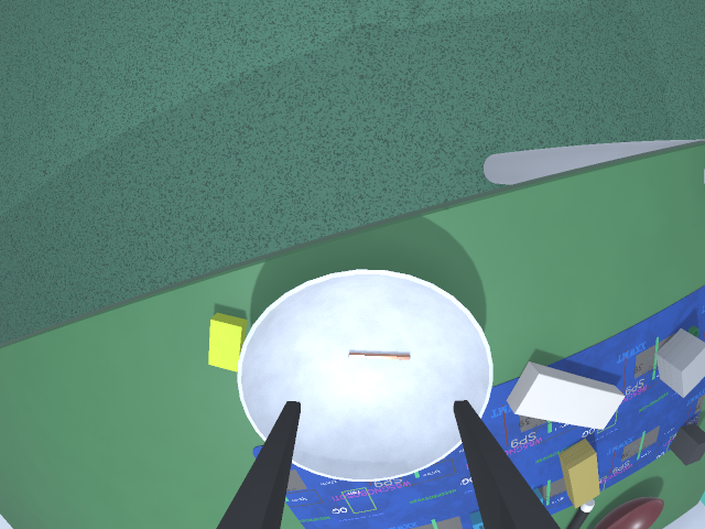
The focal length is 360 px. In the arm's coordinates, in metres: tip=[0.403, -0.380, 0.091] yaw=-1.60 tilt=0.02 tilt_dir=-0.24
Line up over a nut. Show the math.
Nut: pixel (694, 331)
Spot straight below the gripper: (369, 311)
Offset right in the picture ≈ 0.388 m
Offset up in the picture ≈ -0.039 m
Picture right, in the arm's axes = (cos(yaw), sin(yaw)) = (cos(-1.60), sin(-1.60)) = (-0.029, -1.000)
Picture up, in the arm's axes = (-sin(yaw), cos(yaw)) = (1.000, -0.029)
Move = offset right × picture right + offset up × picture up = 0.388 × (-0.029, -1.000) + (-0.039) × (1.000, -0.029) = (-0.050, -0.387) m
Target = tip + move = (0.403, -0.380) + (-0.050, -0.387) = (0.353, -0.767) m
Length of the move = √((-0.050)² + (-0.387)²) = 0.390 m
Lined up to begin with (within 0.02 m)? 0.390 ≥ 0.02, so no
